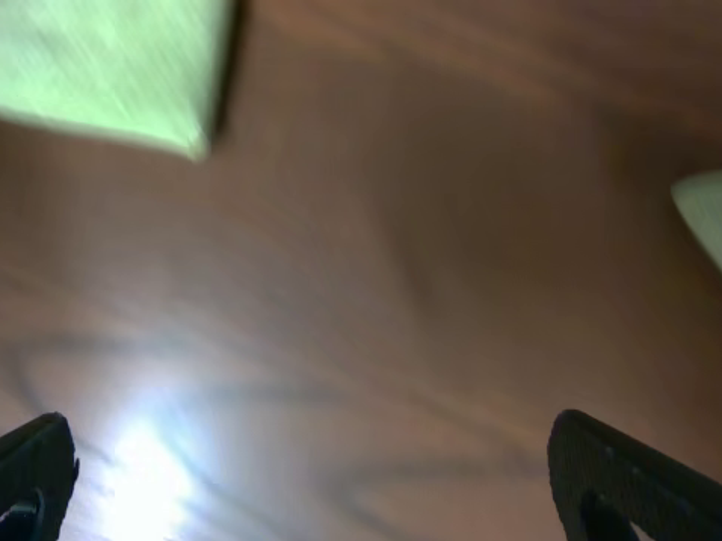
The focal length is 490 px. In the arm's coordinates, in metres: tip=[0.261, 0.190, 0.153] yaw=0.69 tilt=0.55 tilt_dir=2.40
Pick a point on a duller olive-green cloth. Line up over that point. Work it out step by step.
Duller olive-green cloth: at (88, 67)
Going straight down, the gripper lands at: (332, 372)
Error right in the picture ≈ -0.117 m
Error up in the picture ≈ 0.149 m
Picture right, in the arm's axes = (cos(yaw), sin(yaw)) = (cos(0.69), sin(0.69)) = (0.771, 0.637)
Picture up, in the arm's axes = (-sin(yaw), cos(yaw)) = (-0.637, 0.771)
Move = error right × picture right + error up × picture up = -0.117 × (0.771, 0.637) + 0.149 × (-0.637, 0.771) = (-0.185, 0.040) m
New position = tip + move = (0.261, 0.190) + (-0.185, 0.040) = (0.076, 0.230) m
Length of the move = √((-0.185)² + 0.040²) = 0.189 m
Lined up before the move (within 0.02 m)? 0.189 ≥ 0.02, so no
